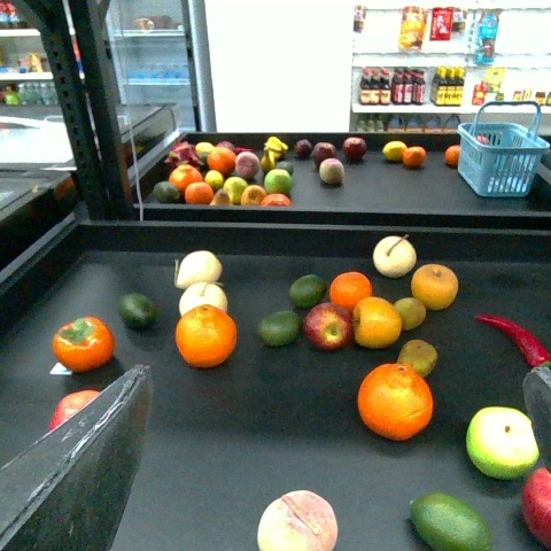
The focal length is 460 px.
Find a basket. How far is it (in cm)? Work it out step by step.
Position in the image: (499, 167)
Edges: (462, 149), (549, 149)
Size in pixels = 549 − 462 = 87 px
Actual size ≈ 24.7 cm
Depth = focal length × actual size / size in pixels = 460 × 24.7 / 87 = 130.6 cm
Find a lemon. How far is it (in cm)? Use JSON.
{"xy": [393, 152], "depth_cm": 161.9}
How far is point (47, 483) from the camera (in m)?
0.07
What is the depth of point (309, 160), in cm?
164.1
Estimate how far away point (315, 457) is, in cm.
58.1
